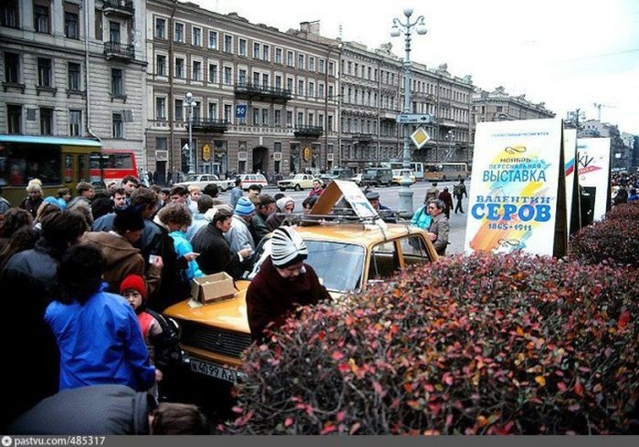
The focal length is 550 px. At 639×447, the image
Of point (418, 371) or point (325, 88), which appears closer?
point (418, 371)

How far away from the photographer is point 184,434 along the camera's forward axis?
84.5 inches

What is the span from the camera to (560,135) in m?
8.16

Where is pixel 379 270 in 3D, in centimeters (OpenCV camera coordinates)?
(63, 50, 576)

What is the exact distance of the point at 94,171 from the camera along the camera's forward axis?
1005 inches

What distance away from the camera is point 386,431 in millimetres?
2041

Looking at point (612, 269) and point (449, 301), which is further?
point (612, 269)

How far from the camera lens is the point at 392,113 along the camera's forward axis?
78.3 metres

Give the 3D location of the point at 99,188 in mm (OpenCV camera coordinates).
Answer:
(-9751, -1561, 24266)

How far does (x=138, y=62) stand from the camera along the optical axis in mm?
44281

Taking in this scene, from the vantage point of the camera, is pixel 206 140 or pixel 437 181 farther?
pixel 437 181

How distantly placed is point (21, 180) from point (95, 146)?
15.1ft

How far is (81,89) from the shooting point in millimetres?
40344

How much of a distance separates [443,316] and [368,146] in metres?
73.1

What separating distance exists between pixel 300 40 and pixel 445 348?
6326 centimetres

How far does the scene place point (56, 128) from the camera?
38.7 meters

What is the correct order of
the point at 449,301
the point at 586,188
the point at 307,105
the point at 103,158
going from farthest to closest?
the point at 307,105, the point at 103,158, the point at 586,188, the point at 449,301

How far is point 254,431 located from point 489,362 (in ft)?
3.51

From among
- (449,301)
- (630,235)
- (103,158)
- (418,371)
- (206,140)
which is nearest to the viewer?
(418,371)

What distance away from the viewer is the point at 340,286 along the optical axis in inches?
212

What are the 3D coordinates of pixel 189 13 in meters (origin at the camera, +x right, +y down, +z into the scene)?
(-11.81, -19.10, 49.59)

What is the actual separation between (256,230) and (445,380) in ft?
22.4

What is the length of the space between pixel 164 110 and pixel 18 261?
47.2m
